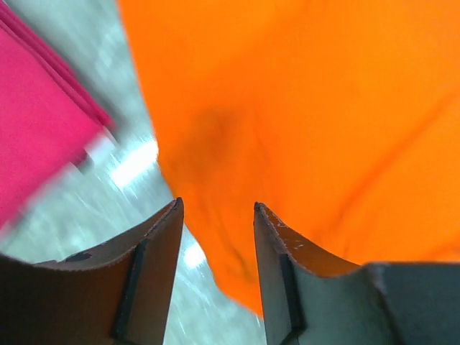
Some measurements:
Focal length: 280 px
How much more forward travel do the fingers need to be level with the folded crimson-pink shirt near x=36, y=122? 0.059 metres forward.
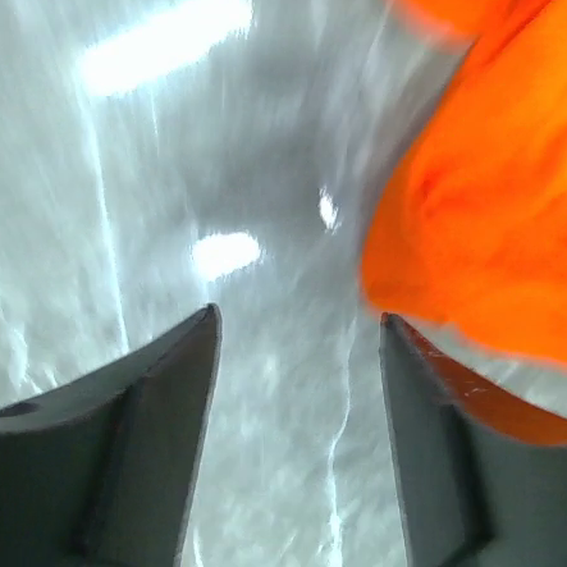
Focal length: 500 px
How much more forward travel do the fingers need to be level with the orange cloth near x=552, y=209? 0.075 metres forward.
